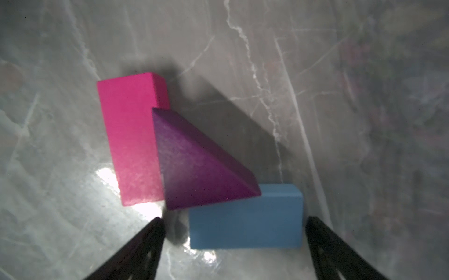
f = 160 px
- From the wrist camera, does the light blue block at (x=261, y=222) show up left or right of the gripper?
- right
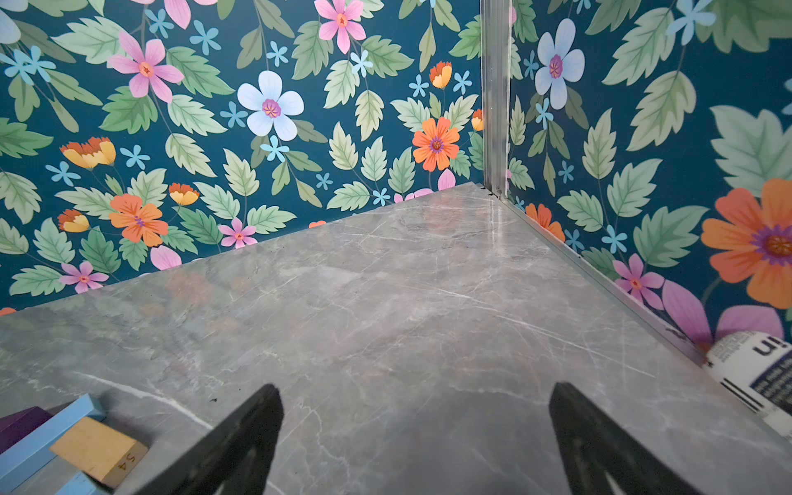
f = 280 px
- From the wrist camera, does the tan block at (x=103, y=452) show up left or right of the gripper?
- left
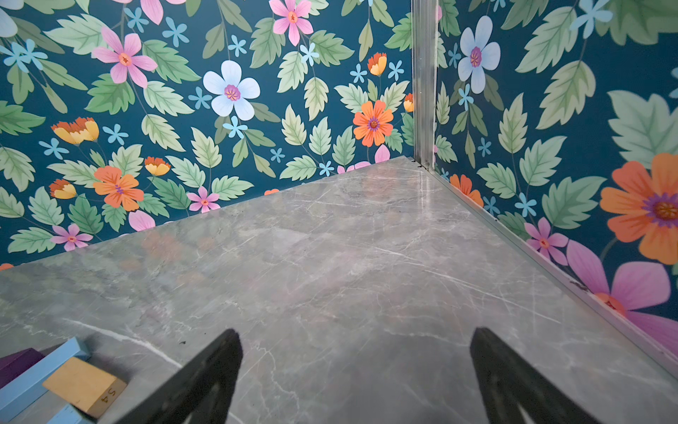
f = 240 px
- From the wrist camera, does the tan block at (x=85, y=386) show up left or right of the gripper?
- left
